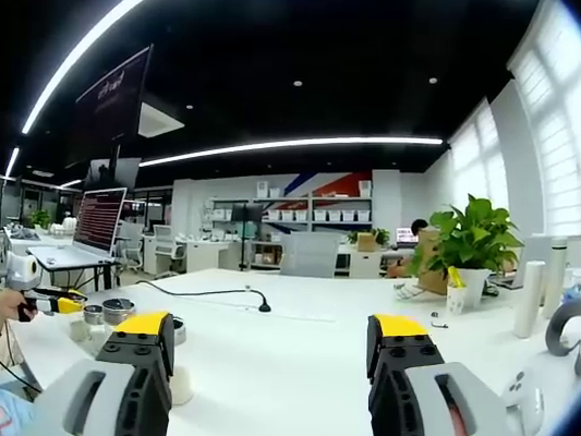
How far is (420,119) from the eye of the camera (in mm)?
2937

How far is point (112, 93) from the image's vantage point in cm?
53.9

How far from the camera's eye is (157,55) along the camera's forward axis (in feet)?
5.165

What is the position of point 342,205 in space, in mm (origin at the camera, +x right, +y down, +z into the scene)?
(1244, -293, 5335)

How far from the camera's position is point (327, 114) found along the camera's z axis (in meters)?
3.116

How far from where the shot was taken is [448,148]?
360.1cm

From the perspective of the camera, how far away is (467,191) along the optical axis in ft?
9.639

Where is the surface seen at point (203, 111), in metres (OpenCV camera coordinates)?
(-1.231, -1.532, 2.859)

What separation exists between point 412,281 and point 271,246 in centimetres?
484.9

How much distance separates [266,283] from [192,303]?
16.92 inches

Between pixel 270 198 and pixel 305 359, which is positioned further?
pixel 270 198

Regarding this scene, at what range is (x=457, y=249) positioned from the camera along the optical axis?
1.897ft

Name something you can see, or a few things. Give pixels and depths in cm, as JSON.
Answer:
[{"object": "leafy potted plant", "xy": [468, 244], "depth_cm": 54.1}]

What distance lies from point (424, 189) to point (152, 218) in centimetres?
695.7

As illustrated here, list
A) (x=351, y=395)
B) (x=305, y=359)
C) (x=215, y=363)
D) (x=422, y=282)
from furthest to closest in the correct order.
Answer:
(x=422, y=282) → (x=305, y=359) → (x=215, y=363) → (x=351, y=395)

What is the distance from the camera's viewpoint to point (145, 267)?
3.737 m

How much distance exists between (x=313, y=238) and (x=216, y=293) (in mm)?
1045

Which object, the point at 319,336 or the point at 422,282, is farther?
the point at 422,282
